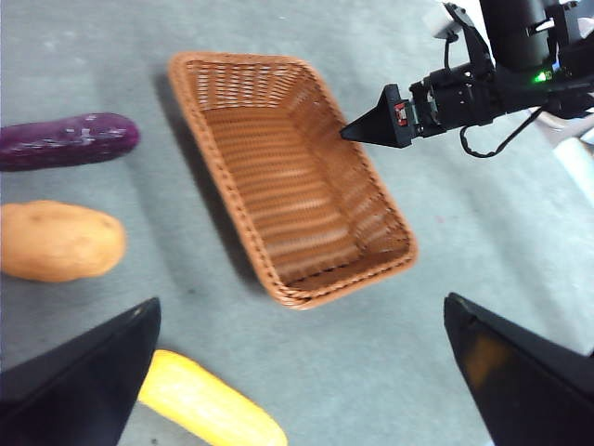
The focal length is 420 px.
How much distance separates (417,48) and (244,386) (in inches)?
29.66

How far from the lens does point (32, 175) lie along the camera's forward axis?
37.6 centimetres

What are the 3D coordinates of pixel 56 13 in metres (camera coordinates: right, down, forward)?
(-0.280, -0.238, 0.477)

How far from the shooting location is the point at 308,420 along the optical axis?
0.38 meters

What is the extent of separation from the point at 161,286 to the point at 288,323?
12.6 cm

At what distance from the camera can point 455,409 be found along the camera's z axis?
1.492ft

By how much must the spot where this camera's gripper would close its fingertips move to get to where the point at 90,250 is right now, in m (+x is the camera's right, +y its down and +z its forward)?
(-0.159, -0.007, 0.184)

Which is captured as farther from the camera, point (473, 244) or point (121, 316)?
point (473, 244)

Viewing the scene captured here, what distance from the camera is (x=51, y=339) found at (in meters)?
0.32

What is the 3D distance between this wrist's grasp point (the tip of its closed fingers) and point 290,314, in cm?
29.6

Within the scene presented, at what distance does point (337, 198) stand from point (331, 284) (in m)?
0.17

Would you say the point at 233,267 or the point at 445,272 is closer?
the point at 233,267

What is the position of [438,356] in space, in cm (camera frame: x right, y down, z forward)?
(15.3, 15.0, 48.0)

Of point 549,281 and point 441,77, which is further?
point 549,281

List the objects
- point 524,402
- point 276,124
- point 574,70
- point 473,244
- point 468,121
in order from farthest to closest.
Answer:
1. point 473,244
2. point 276,124
3. point 468,121
4. point 574,70
5. point 524,402

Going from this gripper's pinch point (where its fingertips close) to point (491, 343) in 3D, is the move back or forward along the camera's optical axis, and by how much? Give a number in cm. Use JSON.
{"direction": "back", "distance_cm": 2.7}

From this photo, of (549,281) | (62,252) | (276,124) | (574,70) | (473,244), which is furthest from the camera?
(549,281)

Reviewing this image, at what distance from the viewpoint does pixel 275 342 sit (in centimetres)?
39.9

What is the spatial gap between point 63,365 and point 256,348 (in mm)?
311

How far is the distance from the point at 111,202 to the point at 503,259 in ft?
1.75

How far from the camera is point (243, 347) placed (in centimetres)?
38.2

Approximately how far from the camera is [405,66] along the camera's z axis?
0.80 metres

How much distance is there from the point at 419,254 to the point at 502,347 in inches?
18.21

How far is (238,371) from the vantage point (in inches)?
14.53

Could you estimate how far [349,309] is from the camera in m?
0.46

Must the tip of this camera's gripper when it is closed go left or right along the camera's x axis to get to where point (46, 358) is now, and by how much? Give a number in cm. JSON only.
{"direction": "left", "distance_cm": 5.5}

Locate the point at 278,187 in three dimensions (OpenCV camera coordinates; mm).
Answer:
(-29, -43, 493)
